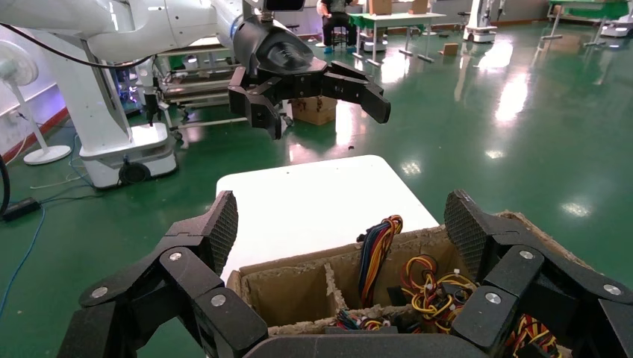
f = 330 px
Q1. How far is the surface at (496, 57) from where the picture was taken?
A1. 5.114 m.

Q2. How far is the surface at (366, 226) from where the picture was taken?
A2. 0.838 m.

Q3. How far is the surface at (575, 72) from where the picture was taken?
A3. 4.285 m.

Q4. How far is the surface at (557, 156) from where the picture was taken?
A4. 2.564 m.

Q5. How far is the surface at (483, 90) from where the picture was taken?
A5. 3.865 m.

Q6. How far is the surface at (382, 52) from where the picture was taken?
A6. 5.638 m.

